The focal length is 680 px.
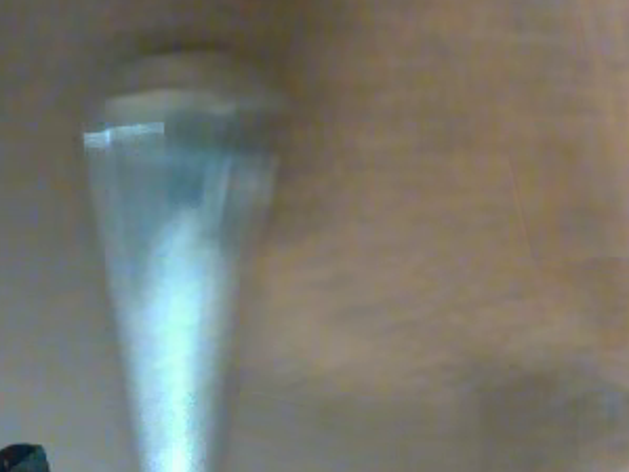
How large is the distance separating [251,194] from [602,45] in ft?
0.175

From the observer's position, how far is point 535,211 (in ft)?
0.297

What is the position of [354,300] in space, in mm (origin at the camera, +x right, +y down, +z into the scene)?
(7, 10, 109)

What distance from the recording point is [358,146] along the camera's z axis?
94 millimetres

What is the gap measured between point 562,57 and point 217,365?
8.2 centimetres

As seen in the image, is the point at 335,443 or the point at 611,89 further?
the point at 335,443

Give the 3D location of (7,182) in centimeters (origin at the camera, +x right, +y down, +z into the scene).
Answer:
(-5.1, -0.9, 11.8)

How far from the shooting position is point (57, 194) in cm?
11.6

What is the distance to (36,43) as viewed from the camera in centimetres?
10.0

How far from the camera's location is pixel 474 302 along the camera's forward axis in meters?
0.102

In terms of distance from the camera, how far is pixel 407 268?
0.103 m

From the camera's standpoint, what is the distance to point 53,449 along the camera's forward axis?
16.3 centimetres

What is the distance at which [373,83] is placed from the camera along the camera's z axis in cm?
8.8

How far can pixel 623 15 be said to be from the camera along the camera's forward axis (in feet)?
0.242

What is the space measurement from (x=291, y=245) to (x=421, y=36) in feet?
0.129

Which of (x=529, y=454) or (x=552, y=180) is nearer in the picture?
(x=552, y=180)

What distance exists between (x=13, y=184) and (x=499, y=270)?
0.081 meters

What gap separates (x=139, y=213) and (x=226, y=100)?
0.028m

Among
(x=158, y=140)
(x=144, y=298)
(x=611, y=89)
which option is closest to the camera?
(x=611, y=89)

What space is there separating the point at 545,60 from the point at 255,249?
0.053 m

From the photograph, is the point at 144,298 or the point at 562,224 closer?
the point at 562,224

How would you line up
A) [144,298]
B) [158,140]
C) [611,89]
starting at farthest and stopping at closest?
[144,298] > [158,140] > [611,89]

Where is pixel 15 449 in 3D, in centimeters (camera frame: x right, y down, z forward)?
(-3.9, 2.8, 9.2)
